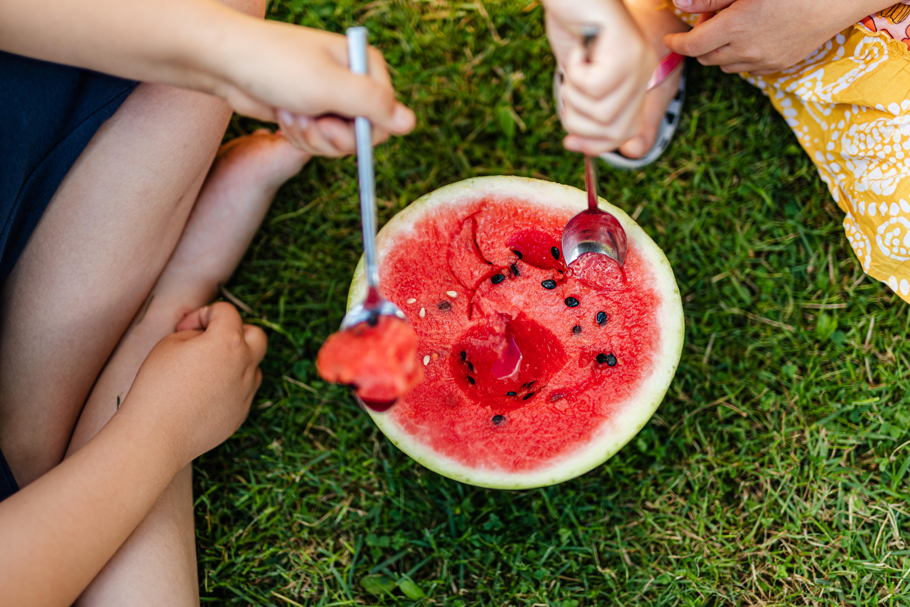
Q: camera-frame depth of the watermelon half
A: The watermelon half appears at a camera distance of 535mm.
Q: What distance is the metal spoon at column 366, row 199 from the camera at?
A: As far as I can tell, the metal spoon at column 366, row 199 is 407mm from the camera.
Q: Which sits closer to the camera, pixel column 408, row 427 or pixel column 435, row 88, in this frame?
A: From the camera's viewpoint, the closer of pixel column 408, row 427 and pixel column 435, row 88 is pixel column 408, row 427.
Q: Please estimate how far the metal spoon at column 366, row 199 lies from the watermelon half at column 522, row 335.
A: Measured in 3D, the distance from the metal spoon at column 366, row 199 to the watermelon half at column 522, row 335 is 174mm.
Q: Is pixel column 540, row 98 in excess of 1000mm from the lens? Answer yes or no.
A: No
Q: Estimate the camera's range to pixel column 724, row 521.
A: Pixel column 724, row 521 lies at roughly 598mm from the camera.
